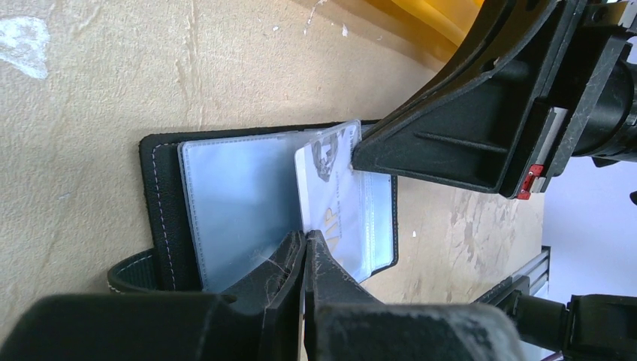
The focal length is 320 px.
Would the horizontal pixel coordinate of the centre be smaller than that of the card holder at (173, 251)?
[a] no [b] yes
[a] no

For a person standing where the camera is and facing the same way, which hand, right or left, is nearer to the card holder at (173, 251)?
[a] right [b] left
[b] left

